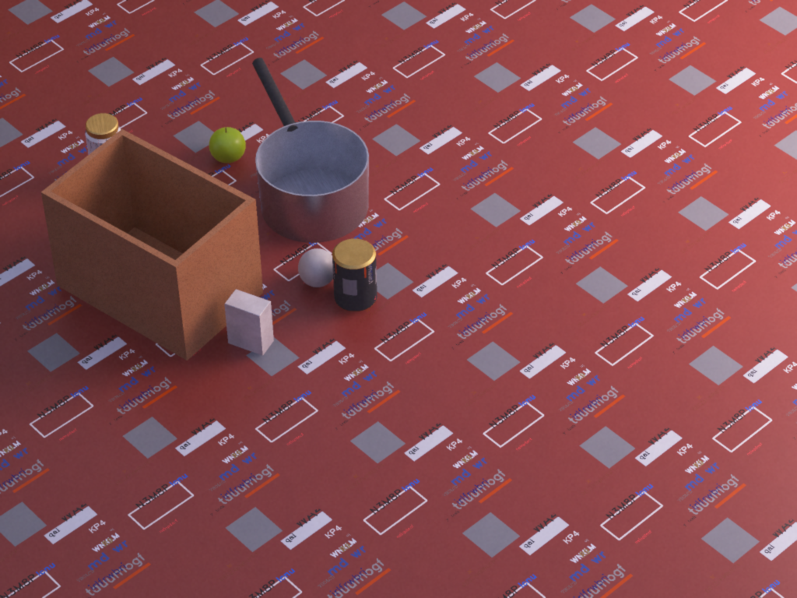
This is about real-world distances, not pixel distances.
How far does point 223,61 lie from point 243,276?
0.68 m

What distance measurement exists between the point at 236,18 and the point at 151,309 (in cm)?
89.1

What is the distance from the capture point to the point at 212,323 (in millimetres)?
3760

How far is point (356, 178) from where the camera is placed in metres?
4.04

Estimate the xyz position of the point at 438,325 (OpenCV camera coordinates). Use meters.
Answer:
(0.068, 0.044, 3.796)

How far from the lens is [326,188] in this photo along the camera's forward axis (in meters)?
4.04

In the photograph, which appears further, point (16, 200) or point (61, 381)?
point (16, 200)

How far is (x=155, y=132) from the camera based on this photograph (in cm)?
415.7

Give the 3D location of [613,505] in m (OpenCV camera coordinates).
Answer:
(0.339, 0.326, 3.512)

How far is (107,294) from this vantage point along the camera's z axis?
3784 millimetres

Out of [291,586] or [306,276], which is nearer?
[291,586]

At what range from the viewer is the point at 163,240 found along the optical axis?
3937 millimetres

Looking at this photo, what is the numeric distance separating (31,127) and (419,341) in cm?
91.6

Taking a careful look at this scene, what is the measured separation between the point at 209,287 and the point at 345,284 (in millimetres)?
236

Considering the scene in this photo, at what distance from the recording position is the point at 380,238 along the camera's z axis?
155.43 inches

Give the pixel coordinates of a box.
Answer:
[249, 321]

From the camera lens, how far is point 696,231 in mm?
3949

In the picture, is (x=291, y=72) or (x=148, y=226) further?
(x=291, y=72)

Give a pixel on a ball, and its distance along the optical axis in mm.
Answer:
(316, 268), 3817 mm
